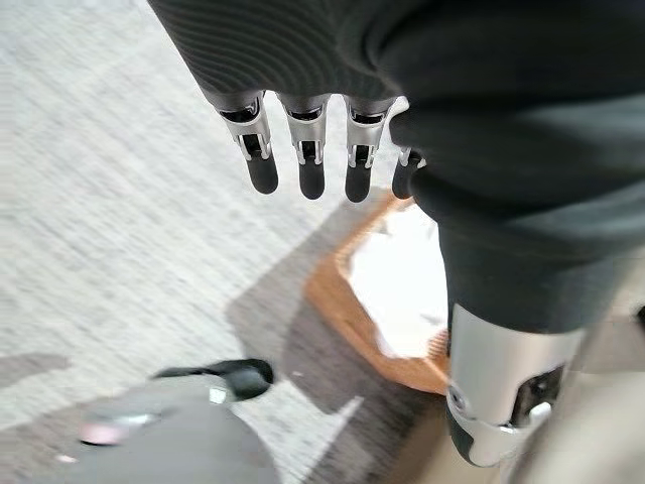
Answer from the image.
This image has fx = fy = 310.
Give me the depth of the surface at (291, 178). (Unit: inches) Number only. 26.2
Give me the depth of the surface at (104, 381). (Unit: inches) Number only. 19.4
Give me the depth of the surface at (268, 27). (Unit: inches) Number only. 2.6
Give me the depth of the surface at (26, 151). (Unit: inches) Number only. 20.7
Give me the depth of the surface at (531, 328). (Unit: inches) Number only. 2.5
Give me the depth of the surface at (231, 332). (Unit: inches) Number only. 22.3
How far off is the surface at (531, 328) from the surface at (104, 381)? (Unit: inches) Number only. 23.8
Guess how far the surface at (68, 202) is from the lens. (Unit: inches) Number only. 20.8
